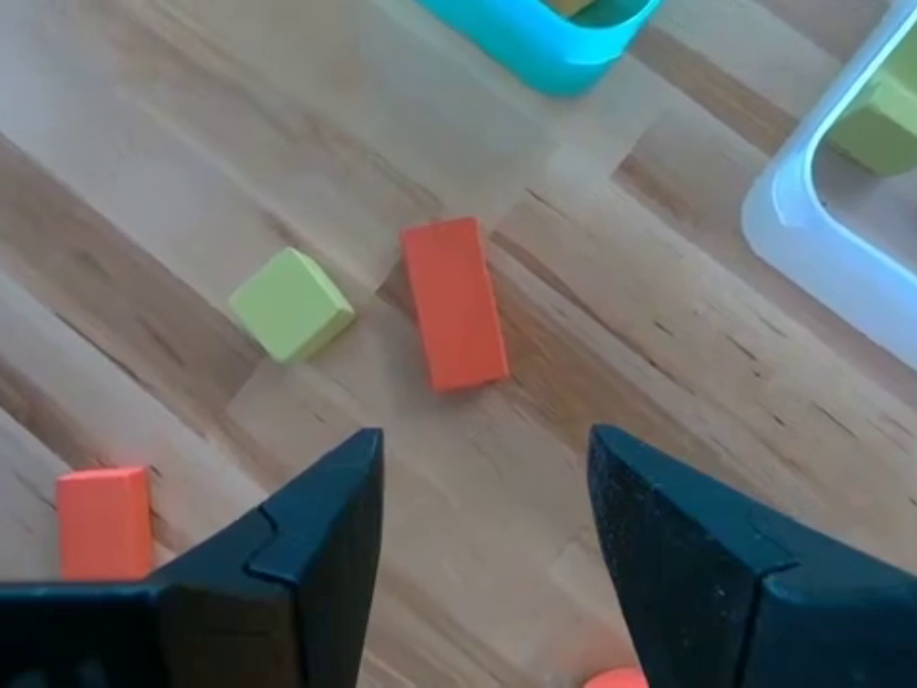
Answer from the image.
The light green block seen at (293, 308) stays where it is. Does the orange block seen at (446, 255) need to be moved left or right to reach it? Left.
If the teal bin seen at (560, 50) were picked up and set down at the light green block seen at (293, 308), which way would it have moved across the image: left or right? Left.
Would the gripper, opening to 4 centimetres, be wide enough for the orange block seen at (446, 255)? Yes.
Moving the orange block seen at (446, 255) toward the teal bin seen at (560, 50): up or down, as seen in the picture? Up.
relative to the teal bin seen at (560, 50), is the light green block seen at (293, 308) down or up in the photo Down.
